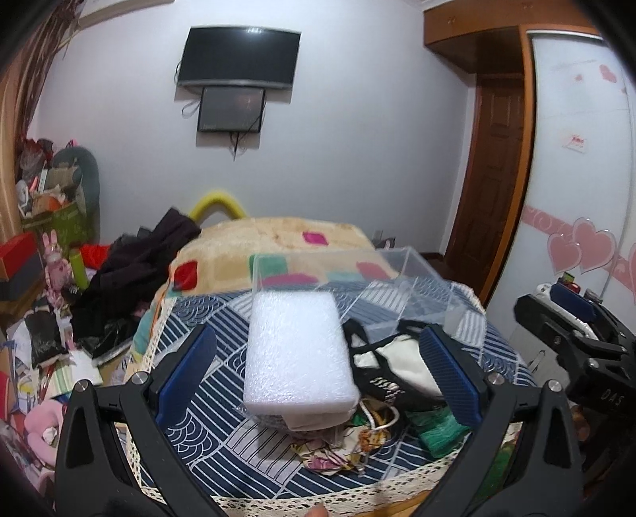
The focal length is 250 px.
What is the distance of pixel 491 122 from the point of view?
5.067 feet

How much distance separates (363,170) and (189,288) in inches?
60.30

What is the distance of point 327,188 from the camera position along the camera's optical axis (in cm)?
171.2

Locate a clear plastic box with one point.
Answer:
[358,282]

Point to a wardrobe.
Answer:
(576,179)

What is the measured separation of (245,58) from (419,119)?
4.636 feet

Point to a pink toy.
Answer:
(56, 262)

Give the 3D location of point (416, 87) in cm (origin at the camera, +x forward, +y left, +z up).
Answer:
(153.7, -80.8, 140.0)

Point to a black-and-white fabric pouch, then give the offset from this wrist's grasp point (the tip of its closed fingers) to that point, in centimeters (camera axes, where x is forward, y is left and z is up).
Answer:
(394, 366), offset (7.2, -7.0, -6.6)

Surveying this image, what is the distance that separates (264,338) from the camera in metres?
0.183

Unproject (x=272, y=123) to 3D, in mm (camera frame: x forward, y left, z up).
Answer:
(1384, 294, 861)

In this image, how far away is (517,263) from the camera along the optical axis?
3.384ft

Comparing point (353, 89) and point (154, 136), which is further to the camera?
point (353, 89)

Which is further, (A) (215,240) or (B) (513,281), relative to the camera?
(B) (513,281)

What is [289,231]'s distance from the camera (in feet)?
2.982

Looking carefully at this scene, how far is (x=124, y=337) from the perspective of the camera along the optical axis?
0.493 metres

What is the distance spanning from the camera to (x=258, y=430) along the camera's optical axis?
0.194 metres

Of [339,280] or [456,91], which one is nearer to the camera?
[339,280]

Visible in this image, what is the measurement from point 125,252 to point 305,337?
866mm

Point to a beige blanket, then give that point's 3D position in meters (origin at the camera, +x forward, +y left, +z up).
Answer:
(286, 238), at (0.844, 0.111, 0.064)

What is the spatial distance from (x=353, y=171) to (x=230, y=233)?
4.009 ft

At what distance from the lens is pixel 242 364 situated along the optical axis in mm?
265

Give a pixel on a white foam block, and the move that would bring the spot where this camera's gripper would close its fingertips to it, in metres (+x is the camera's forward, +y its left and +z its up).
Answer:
(298, 350), offset (0.047, 0.015, -0.037)
